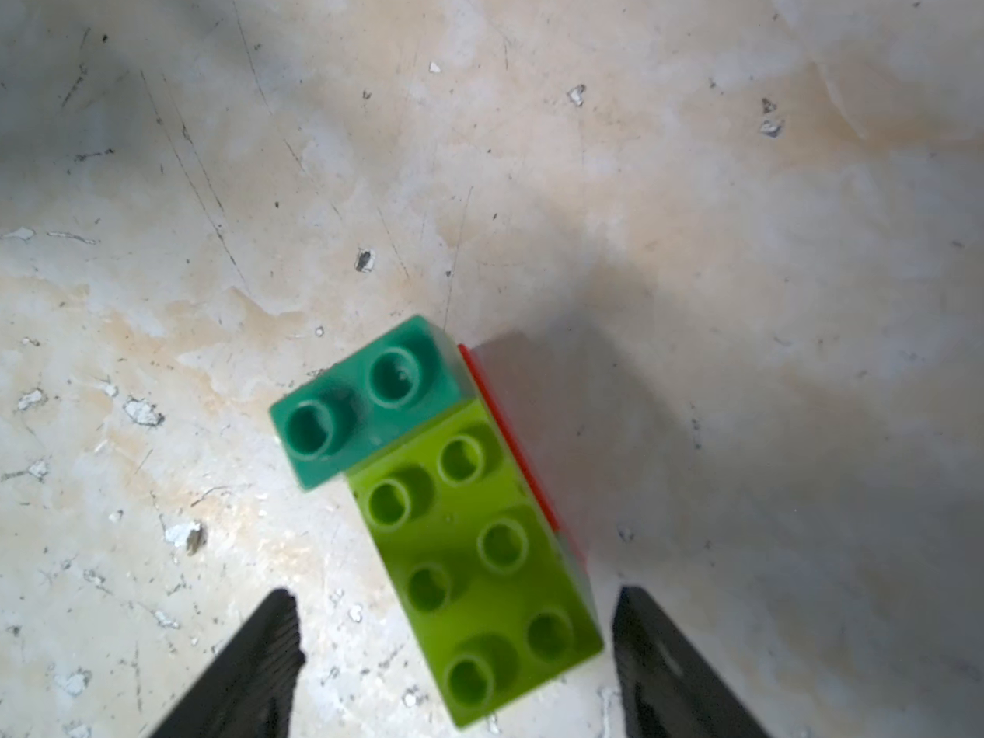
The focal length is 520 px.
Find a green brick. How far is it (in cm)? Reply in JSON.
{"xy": [497, 605], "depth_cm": 9.1}
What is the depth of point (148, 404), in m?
0.171
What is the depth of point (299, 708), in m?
0.148
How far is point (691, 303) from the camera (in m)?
0.145
